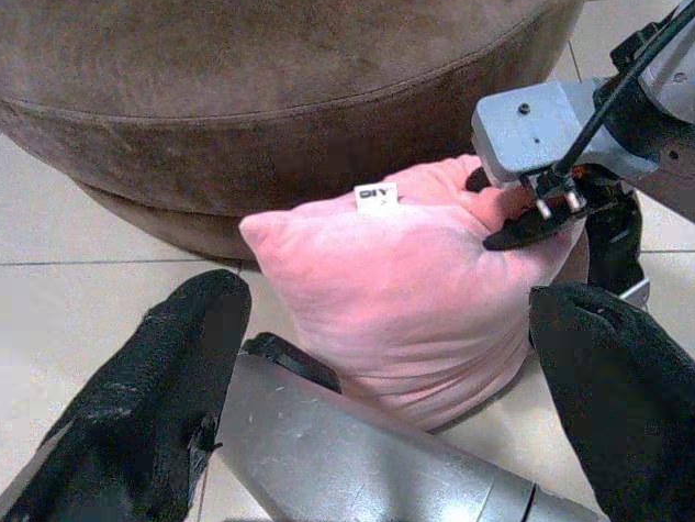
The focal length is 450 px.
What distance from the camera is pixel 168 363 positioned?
0.214 ft

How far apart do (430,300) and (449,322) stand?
29 mm

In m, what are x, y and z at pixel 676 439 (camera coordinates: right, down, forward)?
(0.051, 0.027, 0.068)

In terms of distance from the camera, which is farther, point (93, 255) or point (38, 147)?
point (93, 255)

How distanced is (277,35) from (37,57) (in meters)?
0.198

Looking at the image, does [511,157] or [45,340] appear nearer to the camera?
[511,157]

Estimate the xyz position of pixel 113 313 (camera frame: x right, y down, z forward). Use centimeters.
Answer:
(-35.5, 8.0, 67.9)

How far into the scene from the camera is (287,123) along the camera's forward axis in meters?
0.347

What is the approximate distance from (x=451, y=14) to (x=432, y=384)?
30.1cm

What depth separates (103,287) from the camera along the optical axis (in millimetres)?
704

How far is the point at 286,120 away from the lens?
34.4 cm

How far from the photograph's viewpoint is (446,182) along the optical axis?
343 mm

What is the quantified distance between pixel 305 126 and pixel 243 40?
0.246 ft

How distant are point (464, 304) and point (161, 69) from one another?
0.942 ft

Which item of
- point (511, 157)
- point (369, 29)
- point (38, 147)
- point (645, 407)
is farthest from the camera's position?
point (38, 147)

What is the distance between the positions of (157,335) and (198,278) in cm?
2.1

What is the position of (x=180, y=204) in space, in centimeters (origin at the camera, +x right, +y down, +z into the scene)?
(-17.7, -6.0, 47.6)

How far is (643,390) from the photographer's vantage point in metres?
0.069

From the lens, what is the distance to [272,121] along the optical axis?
34.4cm

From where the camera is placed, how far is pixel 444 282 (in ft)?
1.098

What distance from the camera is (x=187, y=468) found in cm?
7.1

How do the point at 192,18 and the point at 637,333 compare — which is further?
the point at 192,18

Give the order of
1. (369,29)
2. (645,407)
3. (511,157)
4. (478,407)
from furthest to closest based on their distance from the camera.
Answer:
(478,407) > (369,29) > (511,157) > (645,407)
